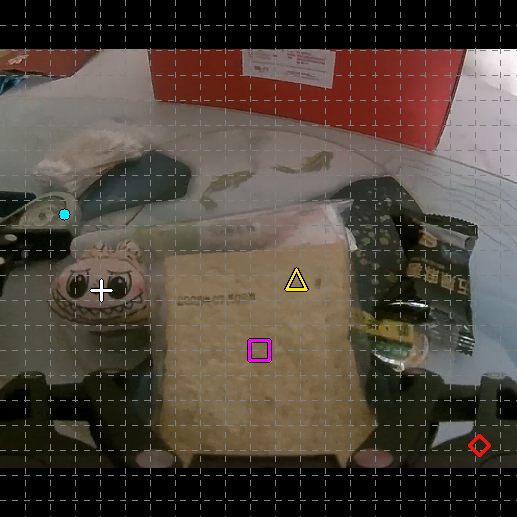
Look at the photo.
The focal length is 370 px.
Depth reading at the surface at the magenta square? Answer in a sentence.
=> The estimated depth of the surface at the magenta square from the camera is 11.7 cm.
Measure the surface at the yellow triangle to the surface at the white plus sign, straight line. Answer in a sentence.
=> The distance of the surface at the yellow triangle from the surface at the white plus sign is about 8.3 cm.
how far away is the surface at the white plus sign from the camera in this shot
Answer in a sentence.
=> The distance from the camera to the surface at the white plus sign comes out to 14.9 cm.
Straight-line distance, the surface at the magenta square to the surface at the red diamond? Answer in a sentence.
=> Measured point to point, the surface at the magenta square and the surface at the red diamond are 7.6 cm apart.
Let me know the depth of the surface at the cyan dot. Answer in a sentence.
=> Along the camera's viewing axis, the surface at the cyan dot is 21.2 cm out.
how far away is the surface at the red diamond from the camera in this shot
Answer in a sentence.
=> From the lens, the surface at the red diamond is about 5.3 cm away.
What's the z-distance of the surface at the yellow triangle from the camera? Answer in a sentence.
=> As far as I can tell, the surface at the yellow triangle is 13.1 cm from the camera.
